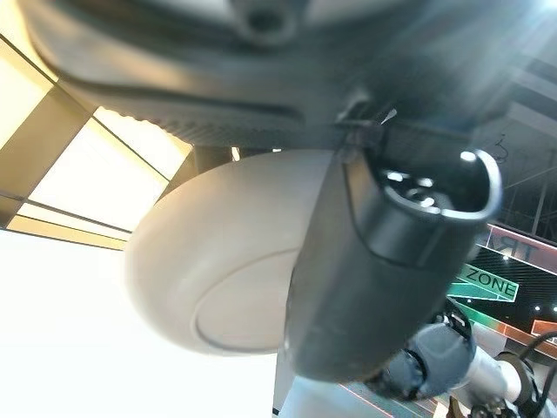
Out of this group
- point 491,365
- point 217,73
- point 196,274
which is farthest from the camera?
point 491,365

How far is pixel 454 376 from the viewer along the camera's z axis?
25.3 centimetres

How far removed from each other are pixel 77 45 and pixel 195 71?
0.017m

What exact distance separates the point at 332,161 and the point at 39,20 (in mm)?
58

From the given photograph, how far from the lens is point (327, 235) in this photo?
68 mm

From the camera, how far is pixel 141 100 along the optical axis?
50 mm

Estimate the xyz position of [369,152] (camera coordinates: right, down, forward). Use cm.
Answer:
(1.9, -1.6, 6.0)

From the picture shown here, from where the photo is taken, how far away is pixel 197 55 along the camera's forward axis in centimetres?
4.1

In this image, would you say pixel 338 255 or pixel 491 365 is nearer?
pixel 338 255

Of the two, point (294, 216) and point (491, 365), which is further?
point (491, 365)

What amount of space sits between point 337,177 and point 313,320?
0.134ft

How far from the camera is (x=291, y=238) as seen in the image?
0.083 m

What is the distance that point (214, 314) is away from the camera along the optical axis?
98mm

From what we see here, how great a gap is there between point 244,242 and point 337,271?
3.3 cm

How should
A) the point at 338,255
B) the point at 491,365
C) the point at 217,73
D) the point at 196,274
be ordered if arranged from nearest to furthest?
the point at 217,73 → the point at 338,255 → the point at 196,274 → the point at 491,365

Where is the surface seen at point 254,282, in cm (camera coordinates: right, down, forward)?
(-1.2, 2.1, 9.1)

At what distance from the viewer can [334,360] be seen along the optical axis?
8.0 centimetres

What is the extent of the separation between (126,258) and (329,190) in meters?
0.082

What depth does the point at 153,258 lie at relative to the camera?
0.093 m

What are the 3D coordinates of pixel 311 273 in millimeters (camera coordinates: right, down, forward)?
(7, 15, 75)

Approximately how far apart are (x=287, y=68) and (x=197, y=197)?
0.057 m

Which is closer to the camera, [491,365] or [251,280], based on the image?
[251,280]

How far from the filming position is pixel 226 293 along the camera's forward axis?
93mm
